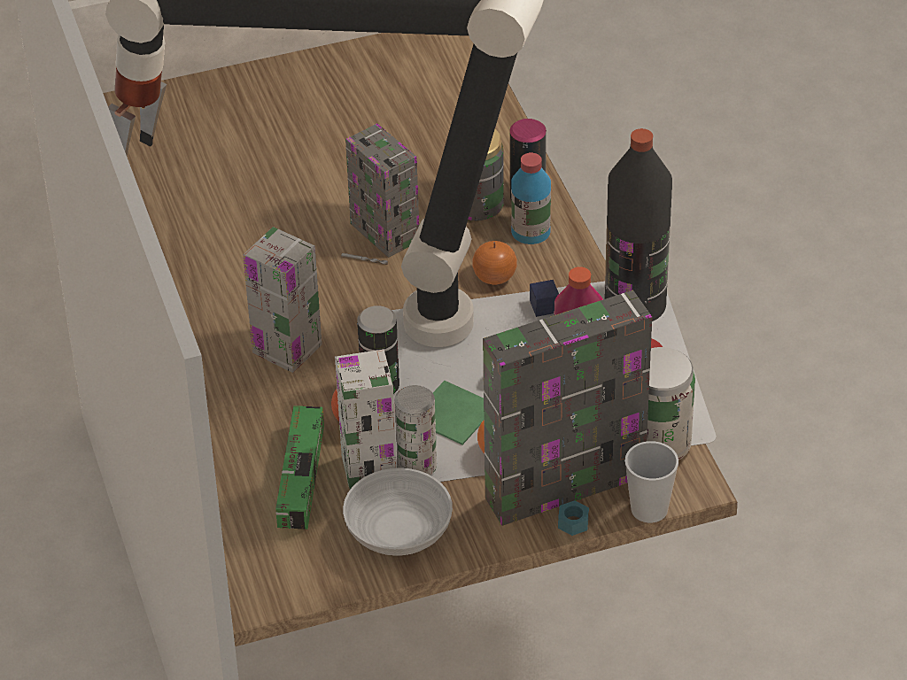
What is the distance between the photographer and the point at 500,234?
158.54 inches

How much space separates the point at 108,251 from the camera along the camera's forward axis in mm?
3671

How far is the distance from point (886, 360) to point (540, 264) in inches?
41.66

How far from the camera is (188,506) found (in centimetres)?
345.5

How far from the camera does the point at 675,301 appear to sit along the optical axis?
4.933 meters

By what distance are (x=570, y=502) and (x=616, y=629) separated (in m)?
0.820

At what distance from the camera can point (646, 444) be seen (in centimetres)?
359.3

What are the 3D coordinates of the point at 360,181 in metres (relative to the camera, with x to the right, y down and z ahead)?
(-0.133, -0.227, 3.956)

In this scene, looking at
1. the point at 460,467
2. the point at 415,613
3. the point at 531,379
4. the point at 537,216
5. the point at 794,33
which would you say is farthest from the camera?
the point at 794,33

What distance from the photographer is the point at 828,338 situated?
4.858 metres

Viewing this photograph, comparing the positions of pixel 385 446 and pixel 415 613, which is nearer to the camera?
pixel 385 446

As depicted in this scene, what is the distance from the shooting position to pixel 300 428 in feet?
12.134

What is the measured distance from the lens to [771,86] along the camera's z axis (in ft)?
17.593

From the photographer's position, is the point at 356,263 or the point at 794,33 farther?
the point at 794,33

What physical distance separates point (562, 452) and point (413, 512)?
8.68 inches

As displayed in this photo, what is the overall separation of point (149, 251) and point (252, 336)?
1.915ft

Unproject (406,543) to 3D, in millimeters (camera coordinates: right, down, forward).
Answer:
(-61, 265, 3595)
